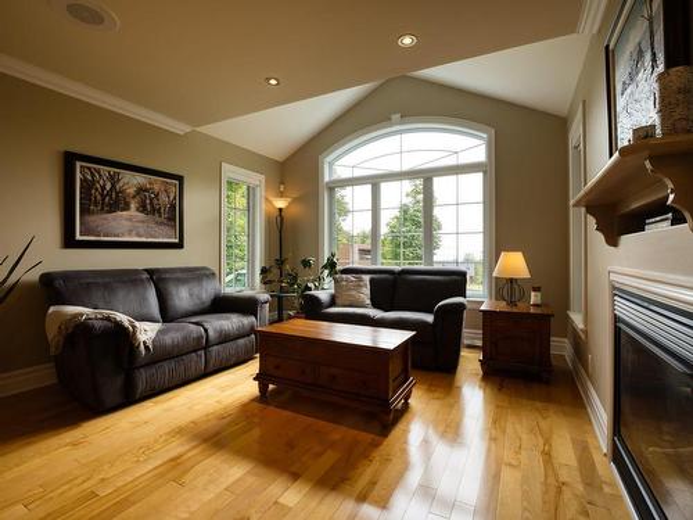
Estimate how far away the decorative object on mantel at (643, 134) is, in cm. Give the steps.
Edges: (630, 135), (656, 129)
Real span ≈ 8.0 cm
Span in the image = sqrt((656 - 630)^2 + (135 - 129)^2) = 27 px
Focal length ≈ 340 px
Depth = focal length * real span / span in the image = 340 * 8.0 / 27 = 100.7 cm
